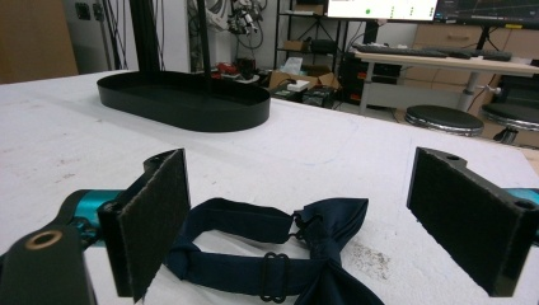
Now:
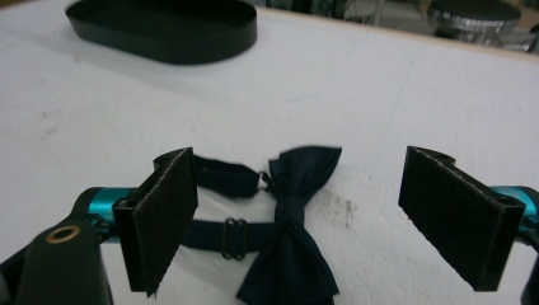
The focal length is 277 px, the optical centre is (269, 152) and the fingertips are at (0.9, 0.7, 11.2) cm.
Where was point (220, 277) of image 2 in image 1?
out of view
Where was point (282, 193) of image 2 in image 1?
[317, 236]
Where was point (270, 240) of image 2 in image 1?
[311, 280]
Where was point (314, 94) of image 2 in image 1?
[328, 161]
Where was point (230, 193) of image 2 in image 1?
[261, 239]
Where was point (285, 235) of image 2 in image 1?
[327, 274]
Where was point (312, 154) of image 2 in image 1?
[340, 203]
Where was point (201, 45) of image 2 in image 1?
[221, 114]
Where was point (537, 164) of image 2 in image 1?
out of view
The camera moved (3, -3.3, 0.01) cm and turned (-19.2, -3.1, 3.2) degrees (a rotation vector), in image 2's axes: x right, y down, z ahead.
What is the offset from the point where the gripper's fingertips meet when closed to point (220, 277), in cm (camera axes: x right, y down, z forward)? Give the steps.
Match in image 1: out of view, so can't triangulate
Estimated depth: about 15.0 cm
Right of the camera = (x - centre x) * depth / focal length = (220 - 269) * 15.0 / 277 = -2.7 cm
Down from the camera = (y - centre y) * depth / focal length = (277 - 152) * 15.0 / 277 = 6.8 cm
Offset = (right, down, depth) - fingertips = (-2.7, 6.8, 15.0) - (0.9, 0.7, 11.2) = (-3.6, 6.1, 3.8) cm
Is that point where the fingertips would close? no
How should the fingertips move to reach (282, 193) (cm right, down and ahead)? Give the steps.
Match in image 1: (317, 236)
Lens distortion: small
Corrected for the turn = (317, 236) rotated by (19.2, 3.1, -3.2) degrees = (332, 138)
Parallax in y = 138 - 193 = -55 px
Pixels from centre = 138 - 152 = -14 px
Depth = (focal length * move down - pixels from centre * move ahead) / parallax = (277 * (-3.3) - (-14) * 0.01) / (-55) = (-914.1 - (-0.14)) / (-55) = -913.96 / (-55) = 16.6 cm
Right of the camera = (x - centre x) * depth / focal length = (282 - 269) * 16.6 / 277 = 0.8 cm
Down from the camera = (y - centre y) * depth / focal length = (193 - 152) * 16.6 / 277 = 2.5 cm
Offset = (right, down, depth) - fingertips = (0.8, 2.5, 16.6) - (0.9, 0.7, 11.2) = (-0.1, 1.8, 5.4) cm
Is that point where the fingertips would close? no
